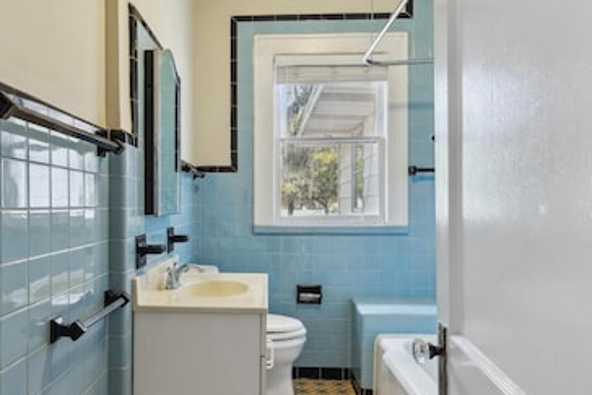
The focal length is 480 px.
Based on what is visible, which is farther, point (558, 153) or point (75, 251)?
point (75, 251)

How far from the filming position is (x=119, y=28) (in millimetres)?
1570

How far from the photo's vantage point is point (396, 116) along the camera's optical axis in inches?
130

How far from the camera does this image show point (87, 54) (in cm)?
139

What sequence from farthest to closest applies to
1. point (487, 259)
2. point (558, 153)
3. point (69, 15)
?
1. point (69, 15)
2. point (487, 259)
3. point (558, 153)

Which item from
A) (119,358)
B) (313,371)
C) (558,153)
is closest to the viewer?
(558,153)

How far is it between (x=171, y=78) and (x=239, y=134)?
3.24ft

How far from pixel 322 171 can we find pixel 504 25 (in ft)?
8.75

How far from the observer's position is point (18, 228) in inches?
38.2

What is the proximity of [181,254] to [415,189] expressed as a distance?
63.4 inches

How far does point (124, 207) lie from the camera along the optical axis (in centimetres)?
154

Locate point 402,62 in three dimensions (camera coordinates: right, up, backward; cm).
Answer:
(65, 84, -310)

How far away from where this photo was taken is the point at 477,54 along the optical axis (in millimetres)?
773

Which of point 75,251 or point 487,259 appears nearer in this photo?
point 487,259

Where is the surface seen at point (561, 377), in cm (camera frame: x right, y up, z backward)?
(28, -19, -54)

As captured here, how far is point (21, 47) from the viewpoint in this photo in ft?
3.29

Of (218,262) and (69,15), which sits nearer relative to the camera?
(69,15)

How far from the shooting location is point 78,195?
1.28 metres

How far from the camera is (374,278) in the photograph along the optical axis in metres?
3.25

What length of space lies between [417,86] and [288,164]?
983 mm

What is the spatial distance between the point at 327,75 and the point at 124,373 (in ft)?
7.74

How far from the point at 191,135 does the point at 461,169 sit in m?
2.49

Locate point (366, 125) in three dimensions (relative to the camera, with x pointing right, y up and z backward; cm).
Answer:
(47, 48, -336)
